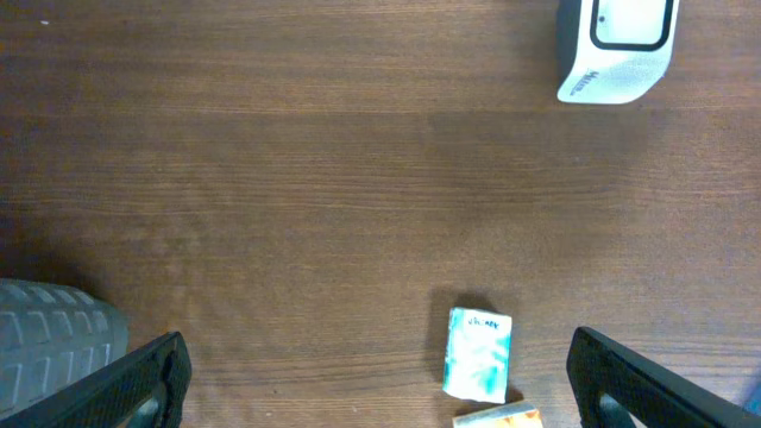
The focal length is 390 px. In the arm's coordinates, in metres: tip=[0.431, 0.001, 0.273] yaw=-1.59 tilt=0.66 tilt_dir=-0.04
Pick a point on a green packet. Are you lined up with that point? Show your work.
Green packet: at (477, 358)
Spot straight below the gripper: (376, 310)
Error right in the picture ≈ 0.089 m
Error up in the picture ≈ -0.040 m
Picture right, in the arm's axes = (cos(yaw), sin(yaw)) = (cos(-1.59), sin(-1.59)) = (-0.019, -1.000)
Picture up, in the arm's axes = (-sin(yaw), cos(yaw)) = (1.000, -0.019)
Move = error right · picture right + error up · picture up = 0.089 · (-0.019, -1.000) + (-0.040) · (1.000, -0.019) = (-0.042, -0.088) m
Goal = tip + move = (0.431, 0.001) + (-0.042, -0.088) = (0.389, -0.087) m
Length of the move = √((-0.042)² + (-0.088)²) = 0.098 m
Lined up (within 0.02 m)? 0.098 ≥ 0.02, so no
